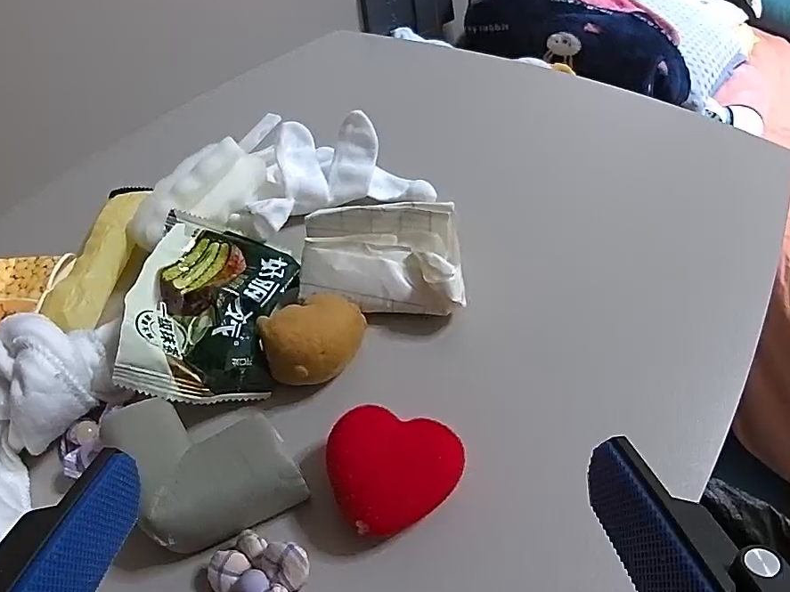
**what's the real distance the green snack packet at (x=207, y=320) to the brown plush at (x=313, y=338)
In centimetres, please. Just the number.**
5.0

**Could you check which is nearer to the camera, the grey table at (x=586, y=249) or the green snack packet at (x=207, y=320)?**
green snack packet

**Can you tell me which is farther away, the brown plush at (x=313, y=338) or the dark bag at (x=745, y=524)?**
dark bag

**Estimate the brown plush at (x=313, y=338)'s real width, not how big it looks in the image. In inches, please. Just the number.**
1.7

